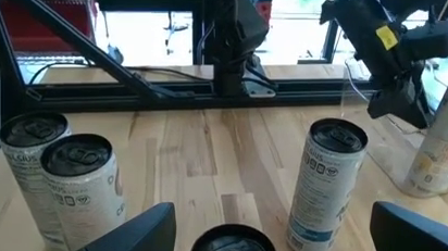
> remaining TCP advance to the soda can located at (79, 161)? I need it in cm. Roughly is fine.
17 cm.
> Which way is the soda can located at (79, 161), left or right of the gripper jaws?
Left.
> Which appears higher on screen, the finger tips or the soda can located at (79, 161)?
The soda can located at (79, 161).
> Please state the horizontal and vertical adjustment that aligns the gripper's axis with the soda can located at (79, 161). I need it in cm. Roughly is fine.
Left 15 cm / down 5 cm.
